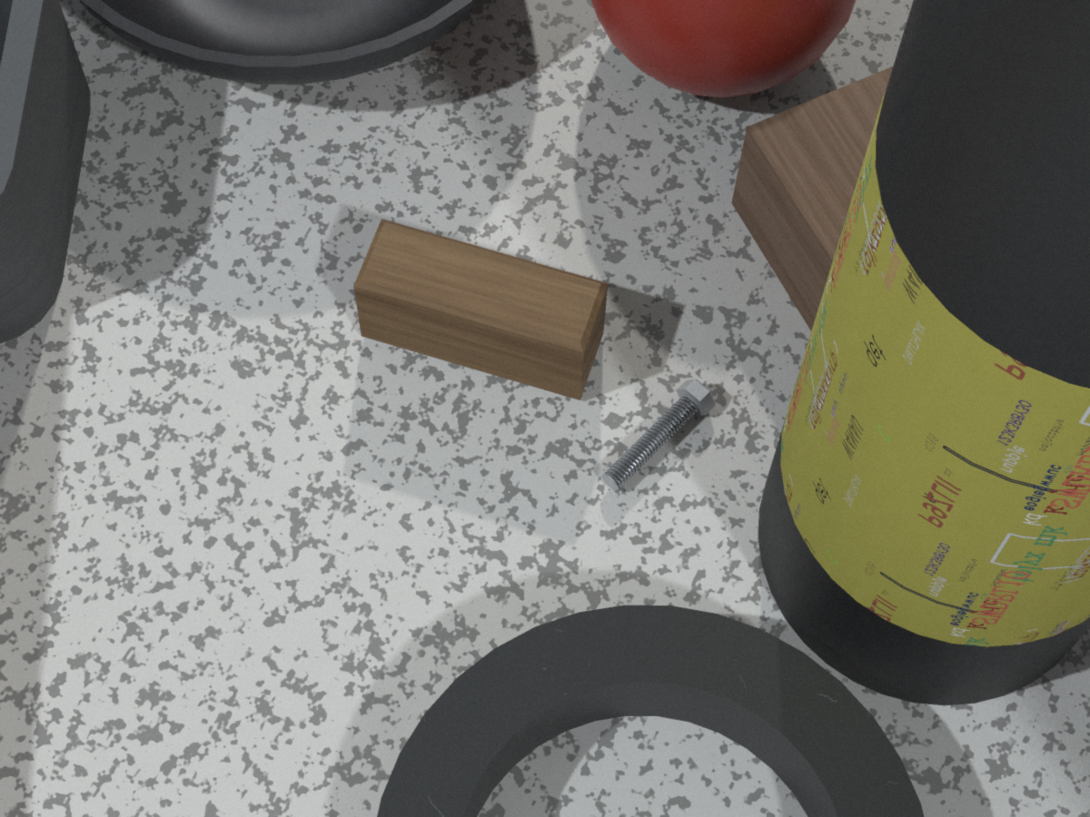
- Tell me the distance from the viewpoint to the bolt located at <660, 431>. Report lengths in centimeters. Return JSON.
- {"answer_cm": 42.2}
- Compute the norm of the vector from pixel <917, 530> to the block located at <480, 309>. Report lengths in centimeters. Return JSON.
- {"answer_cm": 12.1}
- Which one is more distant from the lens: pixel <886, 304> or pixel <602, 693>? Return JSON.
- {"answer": "pixel <602, 693>"}
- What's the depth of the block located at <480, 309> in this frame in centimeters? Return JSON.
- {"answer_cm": 41.1}
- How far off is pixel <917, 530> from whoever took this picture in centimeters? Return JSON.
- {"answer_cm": 32.9}
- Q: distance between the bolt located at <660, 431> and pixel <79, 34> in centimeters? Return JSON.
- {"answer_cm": 18.0}
